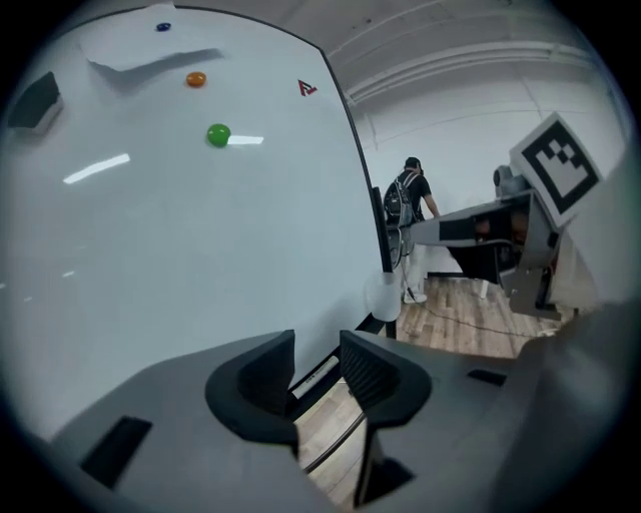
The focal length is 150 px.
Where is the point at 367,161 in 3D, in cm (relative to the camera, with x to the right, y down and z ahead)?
(79.0, -158.4, 222.8)

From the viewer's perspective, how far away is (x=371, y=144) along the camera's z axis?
2099 millimetres

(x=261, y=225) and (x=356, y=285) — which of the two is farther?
(x=356, y=285)

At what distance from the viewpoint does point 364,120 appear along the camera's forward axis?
2018 mm

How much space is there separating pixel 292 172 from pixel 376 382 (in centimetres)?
26.1

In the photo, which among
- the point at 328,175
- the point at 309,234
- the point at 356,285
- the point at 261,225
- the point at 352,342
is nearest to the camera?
the point at 352,342

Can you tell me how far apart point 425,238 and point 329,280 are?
0.171 meters

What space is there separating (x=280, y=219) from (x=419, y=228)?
0.578 feet

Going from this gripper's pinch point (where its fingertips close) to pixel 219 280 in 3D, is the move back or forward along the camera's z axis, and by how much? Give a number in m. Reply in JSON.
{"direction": "forward", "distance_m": 0.043}

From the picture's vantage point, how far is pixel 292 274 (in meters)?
0.219

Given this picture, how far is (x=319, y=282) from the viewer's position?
0.255 meters

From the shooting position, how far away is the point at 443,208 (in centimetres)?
167.4

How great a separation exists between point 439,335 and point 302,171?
61.20 inches

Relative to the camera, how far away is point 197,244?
138 millimetres

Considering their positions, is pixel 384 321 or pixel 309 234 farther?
pixel 384 321

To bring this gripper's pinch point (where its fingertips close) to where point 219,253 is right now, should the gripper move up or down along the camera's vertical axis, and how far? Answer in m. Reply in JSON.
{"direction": "up", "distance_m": 0.056}

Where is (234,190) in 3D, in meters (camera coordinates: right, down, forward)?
(-0.104, -0.081, 0.163)

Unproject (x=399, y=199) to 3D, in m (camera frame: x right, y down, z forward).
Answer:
(0.728, -0.520, 1.249)

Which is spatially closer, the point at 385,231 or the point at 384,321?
the point at 384,321

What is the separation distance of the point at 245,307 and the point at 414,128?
9.230ft

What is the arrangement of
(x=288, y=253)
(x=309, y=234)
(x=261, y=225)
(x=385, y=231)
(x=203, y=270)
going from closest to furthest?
(x=203, y=270) → (x=261, y=225) → (x=288, y=253) → (x=309, y=234) → (x=385, y=231)

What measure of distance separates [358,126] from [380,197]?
277.2cm

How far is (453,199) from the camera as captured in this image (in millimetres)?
1556

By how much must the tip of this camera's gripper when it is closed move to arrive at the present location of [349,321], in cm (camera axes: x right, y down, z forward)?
(5.6, 8.8, 20.1)

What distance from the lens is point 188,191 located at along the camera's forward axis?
0.420 feet

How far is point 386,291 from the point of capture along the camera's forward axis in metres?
0.326

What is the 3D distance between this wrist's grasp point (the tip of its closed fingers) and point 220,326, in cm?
13.4
